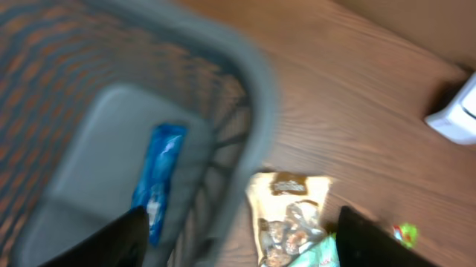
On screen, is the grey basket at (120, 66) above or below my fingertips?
above

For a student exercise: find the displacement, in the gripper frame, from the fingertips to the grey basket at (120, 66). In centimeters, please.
18cm to the left, 1cm up, 30cm forward

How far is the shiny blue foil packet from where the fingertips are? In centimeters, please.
33cm

